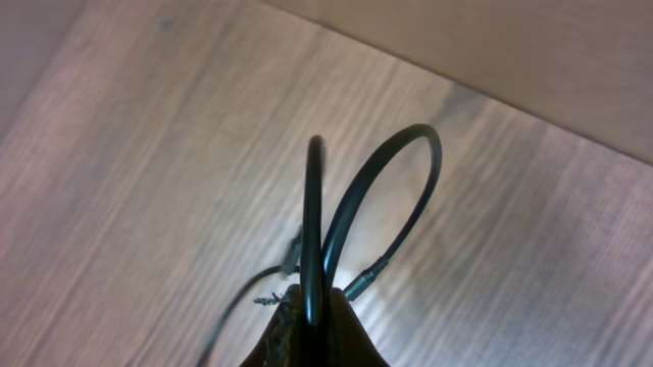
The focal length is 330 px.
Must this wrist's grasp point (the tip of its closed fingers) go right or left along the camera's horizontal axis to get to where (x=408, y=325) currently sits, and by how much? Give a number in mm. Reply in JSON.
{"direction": "right", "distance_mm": 61}

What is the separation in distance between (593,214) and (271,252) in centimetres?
23.2

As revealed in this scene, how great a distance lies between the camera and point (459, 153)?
0.25 metres

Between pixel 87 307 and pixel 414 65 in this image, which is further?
pixel 87 307

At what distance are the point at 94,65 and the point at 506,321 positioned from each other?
43.0 cm

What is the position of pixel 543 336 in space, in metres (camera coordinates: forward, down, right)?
(0.219, 0.104, 0.147)

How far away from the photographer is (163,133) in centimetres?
30.2

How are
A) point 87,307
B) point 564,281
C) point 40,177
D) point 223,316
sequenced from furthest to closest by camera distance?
1. point 40,177
2. point 87,307
3. point 223,316
4. point 564,281

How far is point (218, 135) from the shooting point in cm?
29.1

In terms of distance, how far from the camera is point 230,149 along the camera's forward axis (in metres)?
0.29

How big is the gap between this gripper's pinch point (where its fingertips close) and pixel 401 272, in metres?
0.16

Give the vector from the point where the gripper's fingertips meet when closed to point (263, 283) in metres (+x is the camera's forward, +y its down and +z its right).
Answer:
(0.167, 0.046, -0.047)

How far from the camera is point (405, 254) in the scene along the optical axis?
244 mm

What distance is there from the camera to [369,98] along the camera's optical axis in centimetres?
26.8

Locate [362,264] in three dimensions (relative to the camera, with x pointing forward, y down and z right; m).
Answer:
(0.249, 0.062, 0.030)

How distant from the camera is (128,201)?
29.9 centimetres

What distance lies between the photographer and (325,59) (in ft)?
0.92

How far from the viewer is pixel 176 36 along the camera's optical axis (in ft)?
1.04

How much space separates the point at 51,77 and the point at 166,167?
17.7 centimetres

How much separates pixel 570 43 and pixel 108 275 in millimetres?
373

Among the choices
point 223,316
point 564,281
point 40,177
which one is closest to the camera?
point 564,281

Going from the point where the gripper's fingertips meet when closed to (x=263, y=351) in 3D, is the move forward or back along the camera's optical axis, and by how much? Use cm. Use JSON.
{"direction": "back", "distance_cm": 3.4}

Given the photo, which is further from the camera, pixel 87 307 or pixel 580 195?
pixel 87 307

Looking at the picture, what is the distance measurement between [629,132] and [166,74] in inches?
14.21

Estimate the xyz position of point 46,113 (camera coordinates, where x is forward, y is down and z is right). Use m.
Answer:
(0.334, -0.070, -0.283)

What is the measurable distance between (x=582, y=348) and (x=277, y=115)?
27.4 cm

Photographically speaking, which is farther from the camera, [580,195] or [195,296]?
[195,296]
